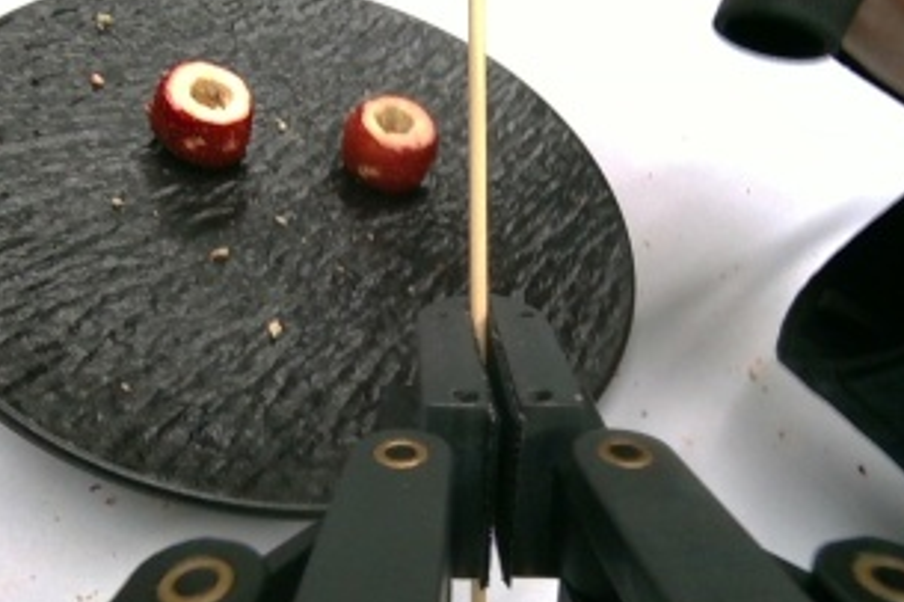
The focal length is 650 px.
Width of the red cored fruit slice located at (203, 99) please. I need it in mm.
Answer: 28 millimetres
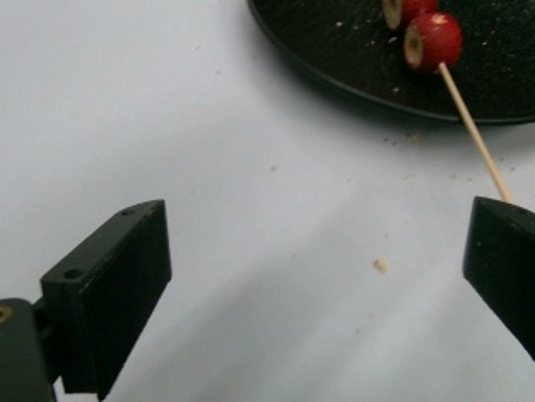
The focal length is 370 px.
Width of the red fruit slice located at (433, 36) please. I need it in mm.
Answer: 26 millimetres
